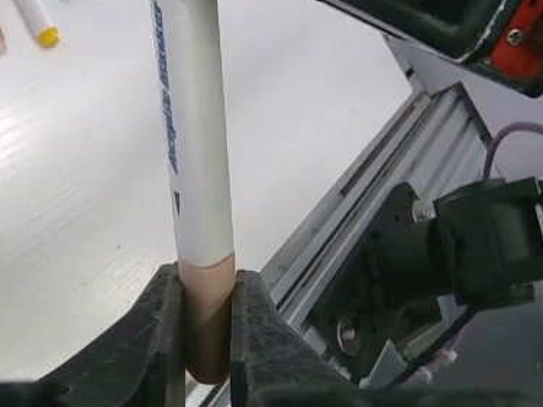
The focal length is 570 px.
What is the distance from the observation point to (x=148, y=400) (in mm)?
76

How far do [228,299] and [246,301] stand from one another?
0.040ft

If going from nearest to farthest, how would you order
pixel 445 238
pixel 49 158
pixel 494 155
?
pixel 49 158, pixel 445 238, pixel 494 155

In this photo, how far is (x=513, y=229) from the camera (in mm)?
380

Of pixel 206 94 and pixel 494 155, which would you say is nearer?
pixel 206 94

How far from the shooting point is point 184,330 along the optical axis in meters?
0.122

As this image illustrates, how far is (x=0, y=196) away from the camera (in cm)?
28.5

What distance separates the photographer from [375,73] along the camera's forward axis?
585 millimetres

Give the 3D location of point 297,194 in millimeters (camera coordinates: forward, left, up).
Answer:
(449, -20, 7)

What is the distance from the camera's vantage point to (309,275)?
434 millimetres

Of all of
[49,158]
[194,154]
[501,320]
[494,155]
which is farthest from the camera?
[494,155]

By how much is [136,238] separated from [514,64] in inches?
10.92

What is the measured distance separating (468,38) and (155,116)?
306mm

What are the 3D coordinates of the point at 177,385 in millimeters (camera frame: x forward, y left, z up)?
(107, 18, -35)

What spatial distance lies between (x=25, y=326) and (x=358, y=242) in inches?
11.12

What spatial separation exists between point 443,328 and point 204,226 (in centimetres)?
44.4

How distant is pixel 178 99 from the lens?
0.358 feet

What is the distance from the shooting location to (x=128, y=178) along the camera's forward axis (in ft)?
1.126

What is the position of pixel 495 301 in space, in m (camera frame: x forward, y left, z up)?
(0.394, -0.153, -0.067)

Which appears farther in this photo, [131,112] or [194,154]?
[131,112]

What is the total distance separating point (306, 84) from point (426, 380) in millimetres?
275

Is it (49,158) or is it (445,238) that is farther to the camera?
(445,238)

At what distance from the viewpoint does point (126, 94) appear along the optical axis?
1.179 ft
